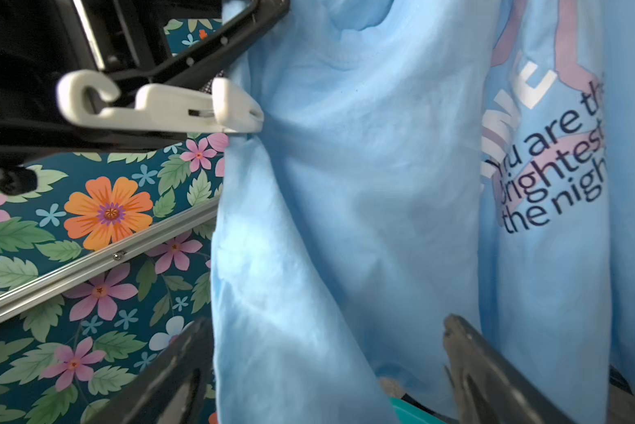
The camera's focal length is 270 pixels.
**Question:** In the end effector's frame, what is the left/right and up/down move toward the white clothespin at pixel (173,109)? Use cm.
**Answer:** The alignment correction needed for the white clothespin at pixel (173,109) in the gripper's frame is 5.5 cm to the left and 6.3 cm up.

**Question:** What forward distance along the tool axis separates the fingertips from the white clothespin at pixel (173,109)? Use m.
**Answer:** Around 0.037 m forward.

